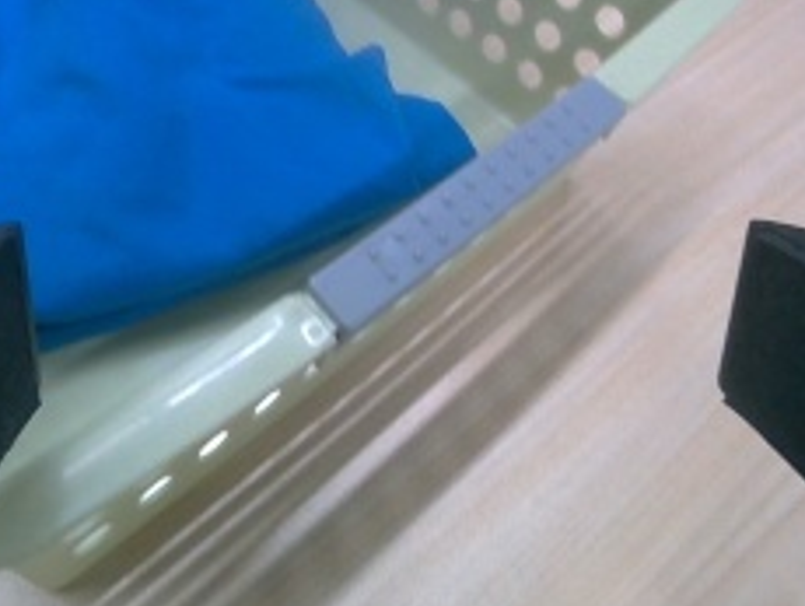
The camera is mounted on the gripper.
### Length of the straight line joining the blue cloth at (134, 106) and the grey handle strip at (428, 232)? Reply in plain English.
Straight line: 113mm.

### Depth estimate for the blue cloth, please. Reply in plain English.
Roughly 212mm.

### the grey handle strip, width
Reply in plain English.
I'd put it at 11mm.

